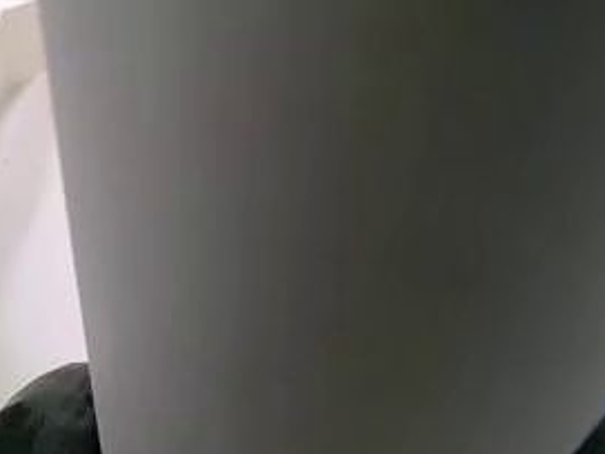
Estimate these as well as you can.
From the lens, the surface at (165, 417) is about 6 centimeters away.
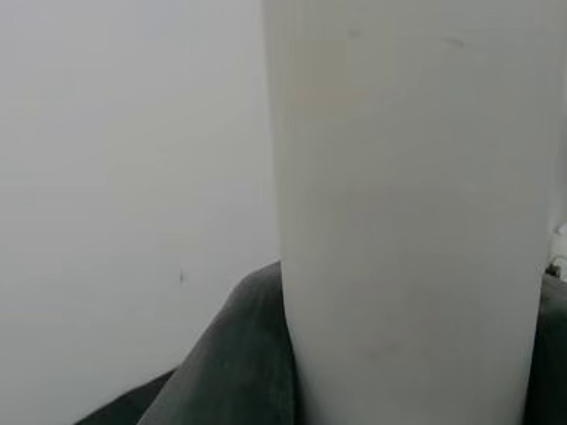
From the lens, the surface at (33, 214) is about 51 centimeters away.
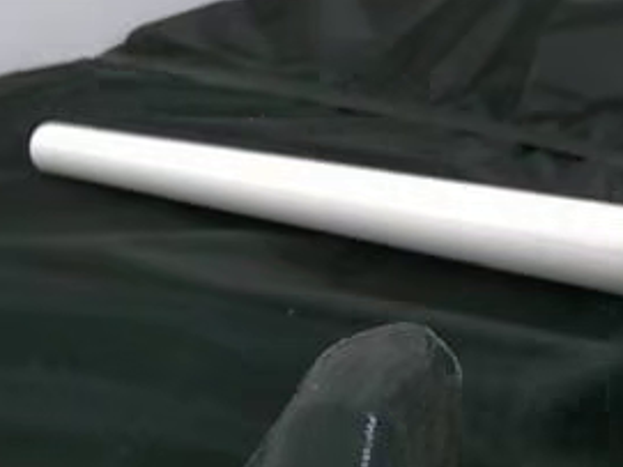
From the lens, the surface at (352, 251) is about 44 centimeters away.
